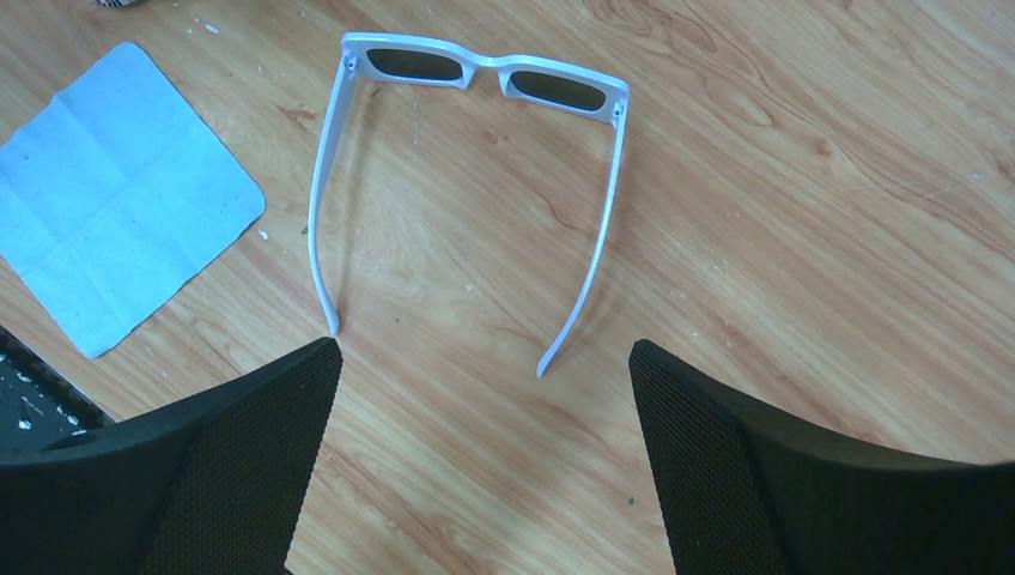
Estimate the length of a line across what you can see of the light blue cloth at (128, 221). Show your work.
Actual size: about 13.3 cm
Opposite edges: (38, 115), (182, 284)
Size in pixels = sqrt((182 - 38)^2 + (284 - 115)^2) = 222 px
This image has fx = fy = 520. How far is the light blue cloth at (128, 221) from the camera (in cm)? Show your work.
Depth = focal length * actual size / size in pixels = 520 * 13.3 / 222 = 31.2 cm
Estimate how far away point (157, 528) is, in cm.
7.3
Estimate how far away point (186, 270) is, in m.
0.293
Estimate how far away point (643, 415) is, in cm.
13.8
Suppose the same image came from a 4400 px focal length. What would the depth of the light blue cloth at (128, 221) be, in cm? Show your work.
Depth = focal length * actual size / size in pixels = 4400 * 13.3 / 222 = 263.6 cm
